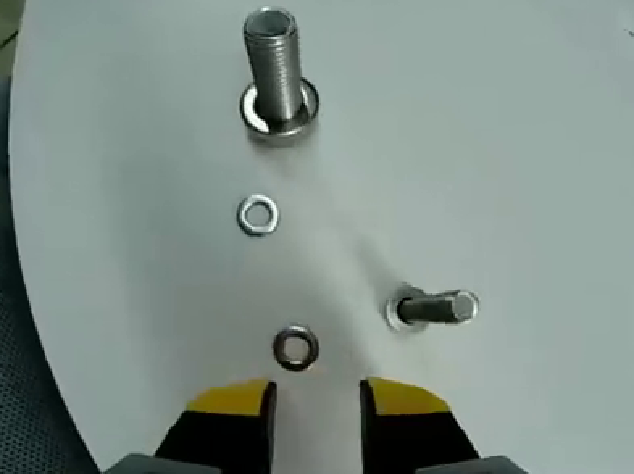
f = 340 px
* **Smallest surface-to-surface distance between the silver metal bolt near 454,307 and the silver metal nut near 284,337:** 35 mm
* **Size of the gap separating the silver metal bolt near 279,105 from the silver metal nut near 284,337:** 78 mm
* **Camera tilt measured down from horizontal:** 77 degrees
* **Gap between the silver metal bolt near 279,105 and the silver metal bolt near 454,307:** 81 mm
